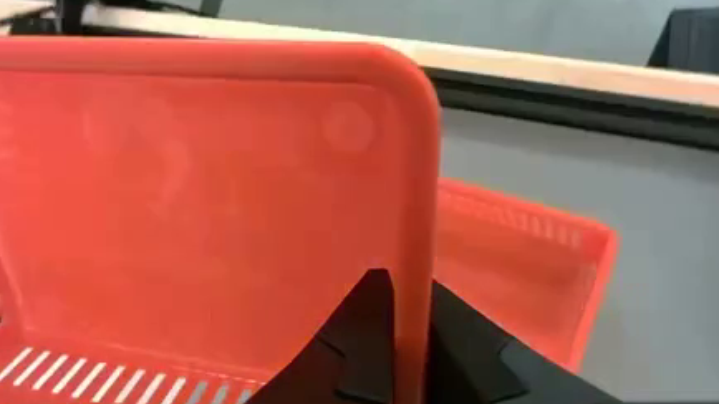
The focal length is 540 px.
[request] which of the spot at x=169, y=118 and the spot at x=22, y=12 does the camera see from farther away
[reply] The spot at x=22, y=12 is the farther one.
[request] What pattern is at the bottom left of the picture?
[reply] a row of slanted slots
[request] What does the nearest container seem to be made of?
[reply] plastic
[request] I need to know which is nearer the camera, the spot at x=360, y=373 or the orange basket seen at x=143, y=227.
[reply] The spot at x=360, y=373 is nearer.
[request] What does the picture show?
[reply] A black gripper is at the edge of an orange-red plastic basket, with another similar basket behind it on a grey surface.
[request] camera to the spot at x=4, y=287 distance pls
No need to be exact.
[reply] Close to 7 inches.
